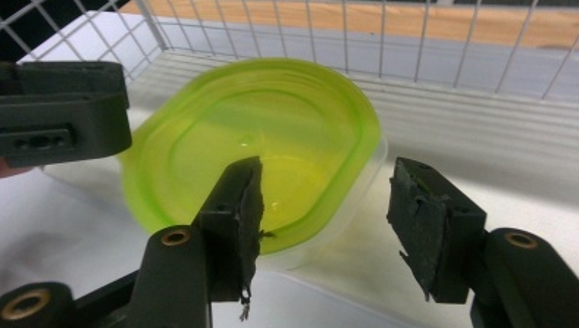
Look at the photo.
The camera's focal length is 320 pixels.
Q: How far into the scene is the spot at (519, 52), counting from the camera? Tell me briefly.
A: About 0.241 meters.
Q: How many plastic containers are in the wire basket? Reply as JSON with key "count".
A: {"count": 1}
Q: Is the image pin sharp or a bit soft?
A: A bit soft and grainy
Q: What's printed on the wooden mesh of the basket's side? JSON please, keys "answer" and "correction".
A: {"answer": null, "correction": "The basket's mesh is thin pale wire, not wood, and nothing is printed on it."}
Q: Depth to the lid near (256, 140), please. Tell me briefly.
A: Roughly 0.129 meters from the viewpoint.
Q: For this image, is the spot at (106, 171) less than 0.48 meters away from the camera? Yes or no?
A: Yes
